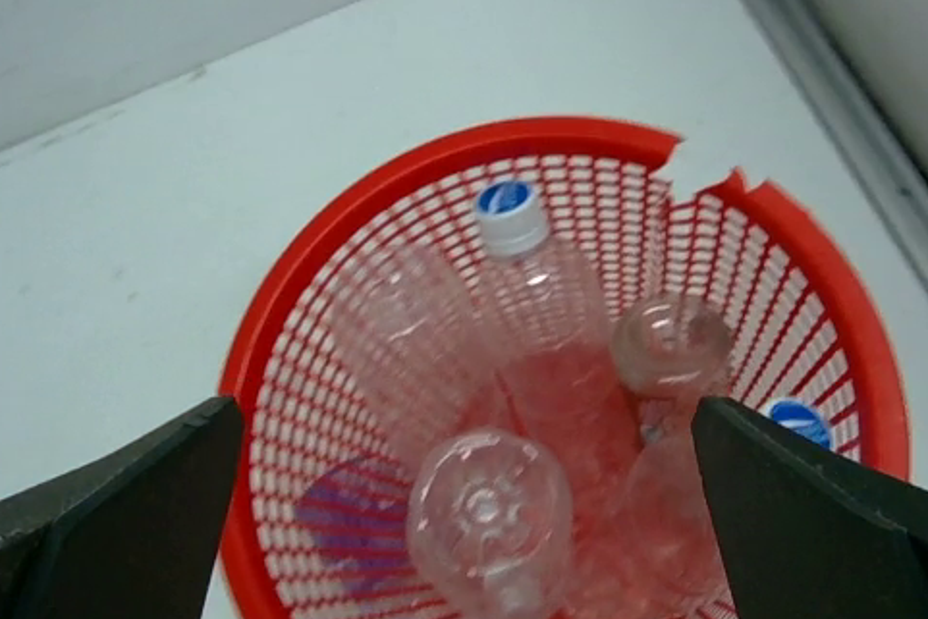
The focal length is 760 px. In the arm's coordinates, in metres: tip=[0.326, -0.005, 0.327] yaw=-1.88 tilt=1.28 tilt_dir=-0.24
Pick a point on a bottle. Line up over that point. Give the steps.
Bottle: pixel (489, 529)
Where the gripper would land: (563, 518)
Offset right in the image ≈ -0.027 m
Offset up in the image ≈ -0.002 m
Image right, in the arm's axes = (cos(yaw), sin(yaw)) = (cos(-1.88), sin(-1.88)) = (-0.304, -0.953)
Image up, in the arm's axes = (-sin(yaw), cos(yaw)) = (0.953, -0.304)
Move = offset right × image right + offset up × image up = -0.027 × (-0.304, -0.953) + (-0.002) × (0.953, -0.304) = (0.006, 0.026) m
New position = tip + move = (0.326, -0.005) + (0.006, 0.026) = (0.332, 0.021) m
Distance to move = √(0.006² + 0.026²) = 0.027 m
Lined up before moving (within 0.02 m)? 0.027 ≥ 0.02, so no
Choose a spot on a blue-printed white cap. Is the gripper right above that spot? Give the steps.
Blue-printed white cap: pixel (514, 222)
Where the gripper would land: (563, 518)
Offset right in the image ≈ -0.012 m
Offset up in the image ≈ 0.120 m
Image right, in the arm's axes = (cos(yaw), sin(yaw)) = (cos(-1.88), sin(-1.88)) = (-0.304, -0.953)
Image up, in the arm's axes = (-sin(yaw), cos(yaw)) = (0.953, -0.304)
Move = offset right × image right + offset up × image up = -0.012 × (-0.304, -0.953) + 0.120 × (0.953, -0.304) = (0.118, -0.025) m
New position = tip + move = (0.326, -0.005) + (0.118, -0.025) = (0.444, -0.030) m
Distance to move = √(0.118² + (-0.025)²) = 0.121 m
Lined up (within 0.02 m)? 0.121 ≥ 0.02, so no
